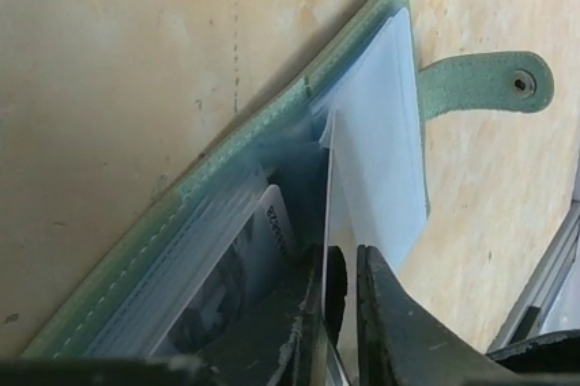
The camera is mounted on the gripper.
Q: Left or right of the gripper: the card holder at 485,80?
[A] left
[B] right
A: B
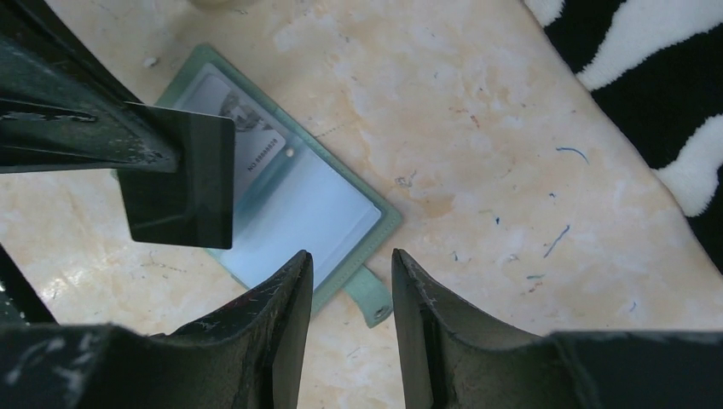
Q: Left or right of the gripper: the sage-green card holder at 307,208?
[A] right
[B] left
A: B
